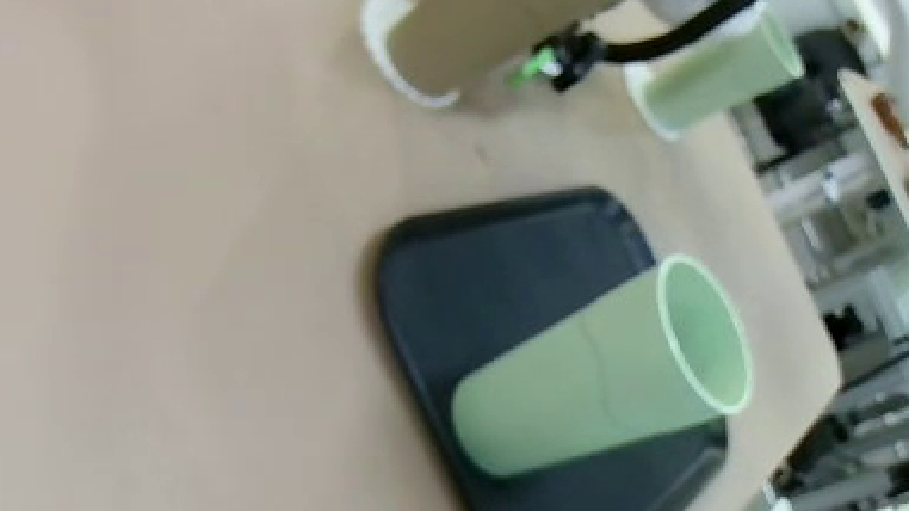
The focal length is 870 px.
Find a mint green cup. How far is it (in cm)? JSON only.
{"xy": [652, 361], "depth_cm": 41.3}
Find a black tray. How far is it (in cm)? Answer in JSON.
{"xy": [471, 280], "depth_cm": 56.9}
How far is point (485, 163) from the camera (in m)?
0.636
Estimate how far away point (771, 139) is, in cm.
352.1
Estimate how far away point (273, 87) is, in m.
0.490
